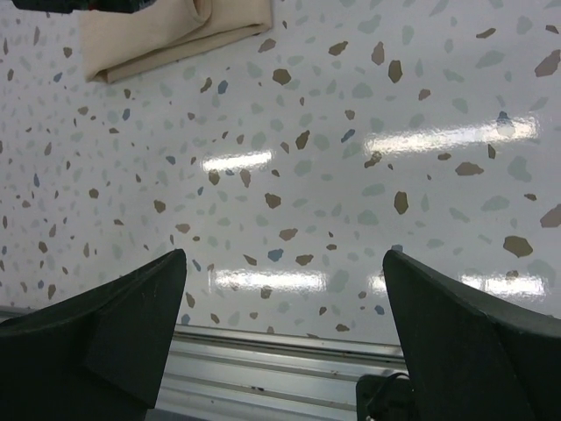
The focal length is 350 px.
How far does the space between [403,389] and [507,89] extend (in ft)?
0.897

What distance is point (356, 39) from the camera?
323 millimetres

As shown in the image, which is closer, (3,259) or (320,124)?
(320,124)

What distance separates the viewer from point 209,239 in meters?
0.393

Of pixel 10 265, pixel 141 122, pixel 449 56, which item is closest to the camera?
pixel 449 56

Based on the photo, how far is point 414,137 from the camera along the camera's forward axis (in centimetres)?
30.6

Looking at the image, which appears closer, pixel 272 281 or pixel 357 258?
pixel 357 258

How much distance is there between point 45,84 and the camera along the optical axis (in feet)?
1.620

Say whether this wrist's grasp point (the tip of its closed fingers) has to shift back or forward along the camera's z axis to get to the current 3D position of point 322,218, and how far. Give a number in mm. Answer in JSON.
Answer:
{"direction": "forward", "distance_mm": 191}

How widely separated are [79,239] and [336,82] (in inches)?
15.84

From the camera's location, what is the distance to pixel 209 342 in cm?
39.8

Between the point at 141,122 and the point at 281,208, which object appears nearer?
the point at 281,208

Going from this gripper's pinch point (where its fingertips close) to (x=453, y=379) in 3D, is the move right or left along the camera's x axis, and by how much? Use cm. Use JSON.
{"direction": "right", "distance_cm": 4.4}

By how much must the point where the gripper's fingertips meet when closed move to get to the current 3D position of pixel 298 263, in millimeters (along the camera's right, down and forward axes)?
(13, 30, 203)

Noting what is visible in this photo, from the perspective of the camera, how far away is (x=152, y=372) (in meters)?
0.112

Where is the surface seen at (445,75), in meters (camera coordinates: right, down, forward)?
(0.136, -0.121, 0.295)

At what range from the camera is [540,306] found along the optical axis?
27.4 cm

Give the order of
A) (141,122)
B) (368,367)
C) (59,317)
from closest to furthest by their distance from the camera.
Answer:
(59,317)
(368,367)
(141,122)

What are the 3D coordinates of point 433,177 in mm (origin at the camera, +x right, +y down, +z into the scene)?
(128, -34, 301)

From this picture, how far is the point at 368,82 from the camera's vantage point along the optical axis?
0.320 metres

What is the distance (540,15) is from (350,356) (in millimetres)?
332

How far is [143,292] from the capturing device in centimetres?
10.5

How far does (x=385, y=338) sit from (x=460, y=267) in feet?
0.313

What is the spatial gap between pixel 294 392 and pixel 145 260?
23.6cm

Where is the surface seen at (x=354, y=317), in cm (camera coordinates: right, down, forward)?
(6.5, 9.8, 33.2)

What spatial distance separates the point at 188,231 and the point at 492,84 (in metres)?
0.334

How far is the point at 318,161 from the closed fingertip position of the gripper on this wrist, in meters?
0.206
